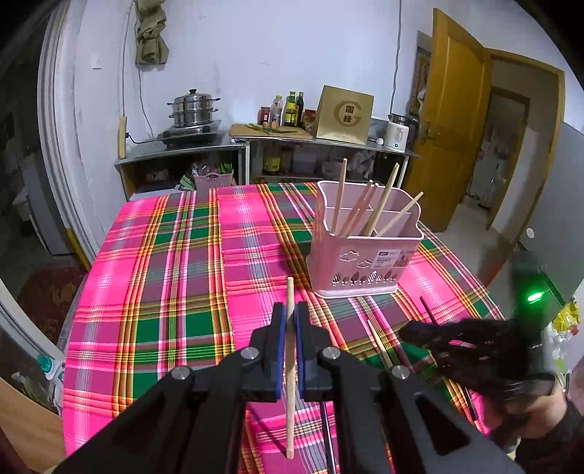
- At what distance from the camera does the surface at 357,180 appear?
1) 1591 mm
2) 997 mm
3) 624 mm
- 1)
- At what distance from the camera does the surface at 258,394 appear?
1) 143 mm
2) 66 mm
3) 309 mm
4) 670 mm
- 2)
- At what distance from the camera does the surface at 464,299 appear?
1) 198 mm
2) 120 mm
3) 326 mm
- 3)
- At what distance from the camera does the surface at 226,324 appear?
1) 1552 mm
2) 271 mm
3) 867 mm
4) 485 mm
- 2)
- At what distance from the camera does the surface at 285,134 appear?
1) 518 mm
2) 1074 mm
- 2)
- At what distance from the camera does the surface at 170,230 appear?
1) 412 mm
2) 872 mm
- 1)
